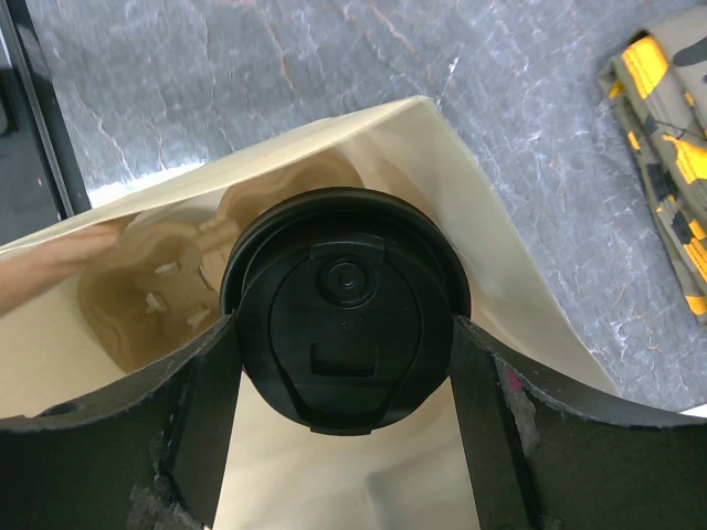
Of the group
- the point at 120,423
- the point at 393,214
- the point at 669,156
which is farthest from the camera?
the point at 669,156

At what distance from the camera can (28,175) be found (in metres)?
0.341

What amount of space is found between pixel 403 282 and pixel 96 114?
330 millimetres

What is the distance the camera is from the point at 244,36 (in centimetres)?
34.7

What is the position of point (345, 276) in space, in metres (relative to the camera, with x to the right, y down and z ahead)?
(-0.002, 0.003, 0.133)

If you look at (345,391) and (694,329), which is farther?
(694,329)

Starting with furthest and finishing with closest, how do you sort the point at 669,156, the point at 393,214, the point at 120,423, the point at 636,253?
the point at 636,253 → the point at 669,156 → the point at 393,214 → the point at 120,423

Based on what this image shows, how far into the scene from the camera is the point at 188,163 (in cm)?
35.0

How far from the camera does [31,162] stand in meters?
0.340

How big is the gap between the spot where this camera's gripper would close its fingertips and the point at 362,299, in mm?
18

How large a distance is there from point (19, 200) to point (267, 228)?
1.035 ft

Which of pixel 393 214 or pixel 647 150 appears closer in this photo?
pixel 393 214

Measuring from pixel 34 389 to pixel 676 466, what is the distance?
229mm

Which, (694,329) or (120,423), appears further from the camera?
(694,329)

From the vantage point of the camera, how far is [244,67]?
348mm

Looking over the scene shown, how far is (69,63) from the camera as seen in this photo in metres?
0.340

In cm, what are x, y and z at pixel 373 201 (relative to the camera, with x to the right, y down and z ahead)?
(0.7, -2.0, 13.4)

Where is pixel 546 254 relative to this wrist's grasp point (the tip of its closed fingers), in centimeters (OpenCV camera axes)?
(17.0, -3.1, 22.3)

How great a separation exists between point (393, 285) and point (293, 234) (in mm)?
35

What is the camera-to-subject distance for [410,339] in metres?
0.140

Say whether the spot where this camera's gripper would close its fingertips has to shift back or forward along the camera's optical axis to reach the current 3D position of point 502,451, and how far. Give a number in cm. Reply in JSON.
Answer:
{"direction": "back", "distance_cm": 5.3}

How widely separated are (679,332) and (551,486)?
406 millimetres

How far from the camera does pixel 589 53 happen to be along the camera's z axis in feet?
1.198

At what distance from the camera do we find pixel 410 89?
0.358 metres

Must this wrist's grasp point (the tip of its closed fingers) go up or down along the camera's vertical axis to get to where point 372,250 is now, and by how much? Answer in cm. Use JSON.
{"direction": "up", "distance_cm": 2.5}

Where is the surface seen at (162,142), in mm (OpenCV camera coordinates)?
(-152, -100, 347)

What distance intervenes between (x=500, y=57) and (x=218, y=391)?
1.182 feet
